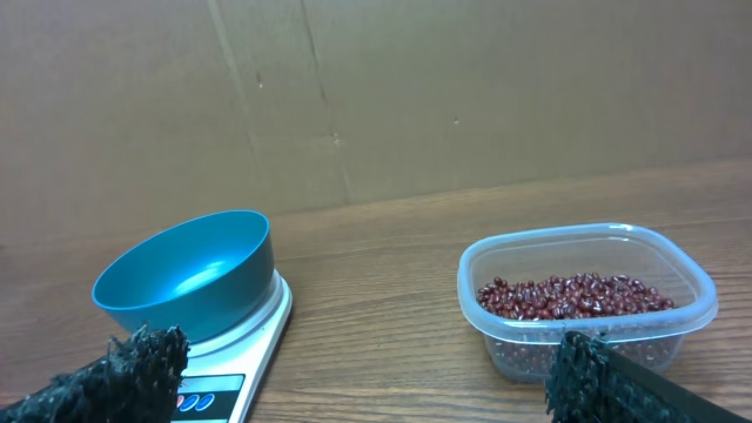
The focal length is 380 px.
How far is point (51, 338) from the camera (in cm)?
47.2
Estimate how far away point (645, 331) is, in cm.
22.3
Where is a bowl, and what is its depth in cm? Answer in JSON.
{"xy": [215, 288], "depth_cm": 31.7}
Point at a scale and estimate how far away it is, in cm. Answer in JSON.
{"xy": [230, 357], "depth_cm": 34.1}
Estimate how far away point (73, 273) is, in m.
0.639
